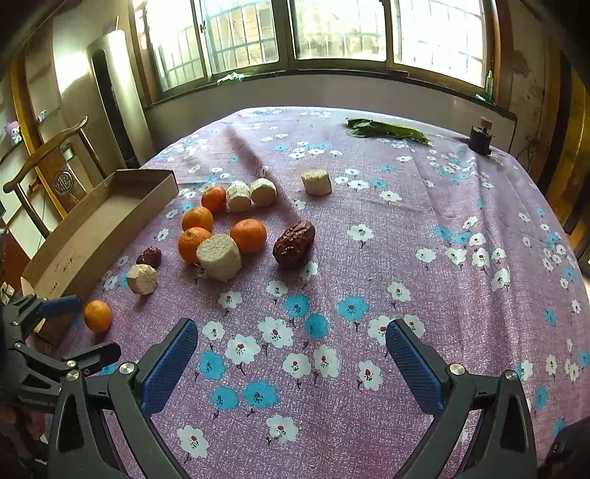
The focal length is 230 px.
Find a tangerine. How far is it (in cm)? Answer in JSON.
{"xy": [249, 233], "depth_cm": 20.0}
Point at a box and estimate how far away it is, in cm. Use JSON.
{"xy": [107, 220], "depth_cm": 28.7}
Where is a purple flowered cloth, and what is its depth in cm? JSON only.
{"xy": [441, 237], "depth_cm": 20.0}
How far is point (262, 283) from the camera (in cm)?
18.8
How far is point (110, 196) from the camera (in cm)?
34.3
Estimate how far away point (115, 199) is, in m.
0.332
